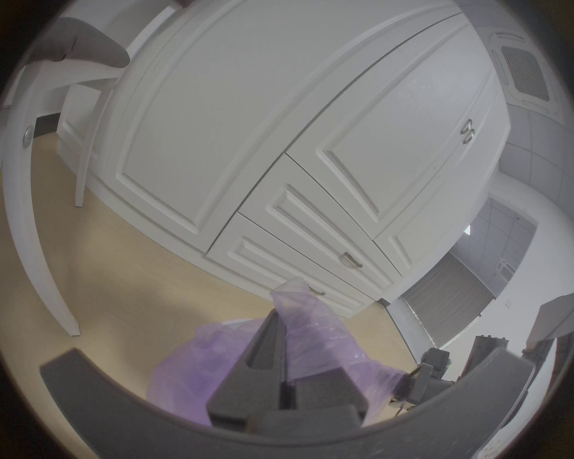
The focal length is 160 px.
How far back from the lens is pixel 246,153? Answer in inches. 12.4 in
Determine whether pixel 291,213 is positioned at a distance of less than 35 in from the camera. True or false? True
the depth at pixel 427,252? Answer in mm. 575 mm
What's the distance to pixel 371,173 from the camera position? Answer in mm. 368 mm
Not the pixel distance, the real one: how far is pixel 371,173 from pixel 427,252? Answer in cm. 55.3 cm
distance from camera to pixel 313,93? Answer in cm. 26.2 cm
